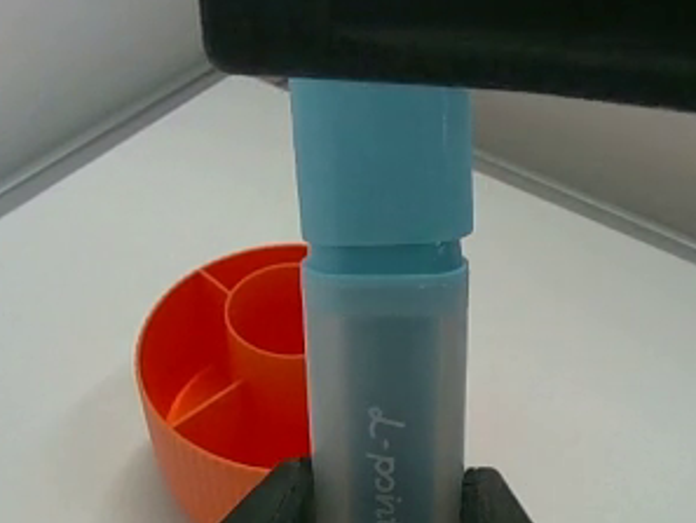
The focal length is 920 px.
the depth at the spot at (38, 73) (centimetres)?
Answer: 72.4 centimetres or so.
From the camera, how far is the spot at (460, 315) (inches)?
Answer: Estimated at 4.9 inches.
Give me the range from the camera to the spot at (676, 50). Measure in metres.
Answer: I'd say 0.061 metres.
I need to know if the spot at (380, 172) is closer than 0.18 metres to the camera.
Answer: yes
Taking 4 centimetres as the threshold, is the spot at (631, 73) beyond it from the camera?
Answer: yes
